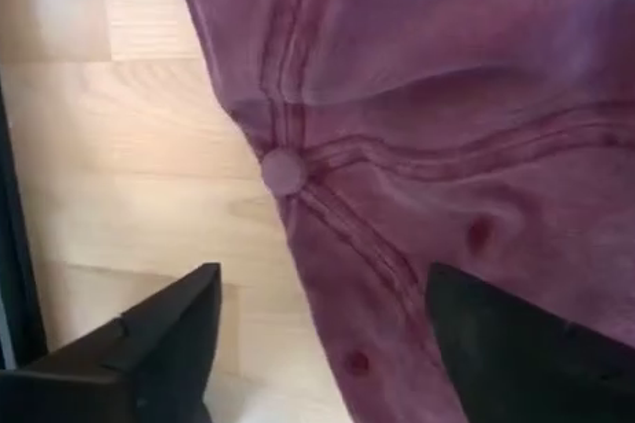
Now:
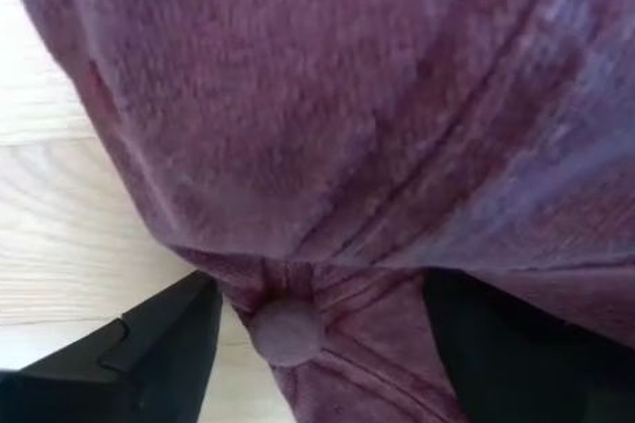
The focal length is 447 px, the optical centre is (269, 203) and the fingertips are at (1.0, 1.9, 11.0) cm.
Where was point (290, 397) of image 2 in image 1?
[283, 218]
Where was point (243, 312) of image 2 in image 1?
[259, 155]
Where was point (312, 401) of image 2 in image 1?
[298, 227]
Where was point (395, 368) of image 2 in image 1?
[361, 223]
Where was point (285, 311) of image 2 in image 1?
[281, 154]
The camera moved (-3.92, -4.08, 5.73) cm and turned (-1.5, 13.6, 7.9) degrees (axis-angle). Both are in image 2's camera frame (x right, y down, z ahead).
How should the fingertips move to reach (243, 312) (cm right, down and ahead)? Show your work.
Match in image 1: (259, 155)
Lens distortion: small
Without the rotation = (259, 155) rotated by (1.5, -13.6, -7.9) degrees = (143, 151)
Parallax in y = 151 - 312 = -161 px
Pixels from centre = 151 - 203 = -52 px
Depth = (focal length * move down - pixels from centre * move ahead) / parallax = (447 * (-4.08) - (-52) * 5.73) / (-161) = (-1823.76 - (-297.96)) / (-161) = -1525.8 / (-161) = 9.5 cm
Right of the camera = (x - centre x) * depth / focal length = (243 - 269) * 9.5 / 447 = -0.6 cm
Down from the camera = (y - centre y) * depth / focal length = (312 - 203) * 9.5 / 447 = 2.3 cm
Offset = (right, down, depth) - fingertips = (-0.6, 2.3, 9.5) - (1.0, 1.9, 11.0) = (-1.6, 0.4, -1.5) cm
Between the fingers? yes
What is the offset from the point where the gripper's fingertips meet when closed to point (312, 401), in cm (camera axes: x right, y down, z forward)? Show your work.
Match in image 1: (298, 227)
Lens distortion: small
Without the rotation = (298, 227) rotated by (1.5, -13.6, -7.9) degrees = (194, 219)
Parallax in y = 219 - 401 = -182 px
Pixels from centre = 219 - 203 = 16 px
Depth = (focal length * move down - pixels from centre * move ahead) / parallax = (447 * (-4.08) - 16 * 5.73) / (-182) = (-1823.76 - 91.68) / (-182) = -1915.44 / (-182) = 10.5 cm
Right of the camera = (x - centre x) * depth / focal length = (312 - 269) * 10.5 / 447 = 1.0 cm
Down from the camera = (y - centre y) * depth / focal length = (401 - 203) * 10.5 / 447 = 4.7 cm
Offset = (right, down, depth) - fingertips = (1.0, 4.7, 10.5) - (1.0, 1.9, 11.0) = (0.0, 2.8, -0.5) cm
Between the fingers? no
